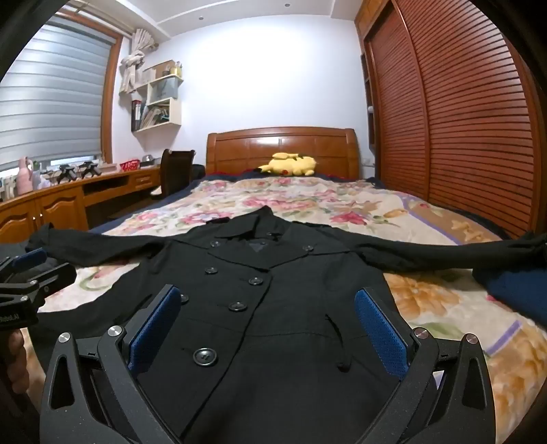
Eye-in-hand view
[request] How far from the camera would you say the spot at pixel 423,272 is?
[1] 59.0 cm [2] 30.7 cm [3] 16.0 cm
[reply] 2
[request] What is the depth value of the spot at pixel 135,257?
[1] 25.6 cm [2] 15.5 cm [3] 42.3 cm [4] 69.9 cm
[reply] 3
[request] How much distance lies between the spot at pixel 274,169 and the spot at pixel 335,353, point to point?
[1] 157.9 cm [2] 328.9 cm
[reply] 1
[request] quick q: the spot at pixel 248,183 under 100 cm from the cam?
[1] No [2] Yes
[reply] 1
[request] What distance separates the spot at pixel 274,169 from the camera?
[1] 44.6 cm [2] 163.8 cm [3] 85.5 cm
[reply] 2
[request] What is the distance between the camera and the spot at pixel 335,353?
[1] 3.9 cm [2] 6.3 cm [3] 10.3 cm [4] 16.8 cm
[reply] 4
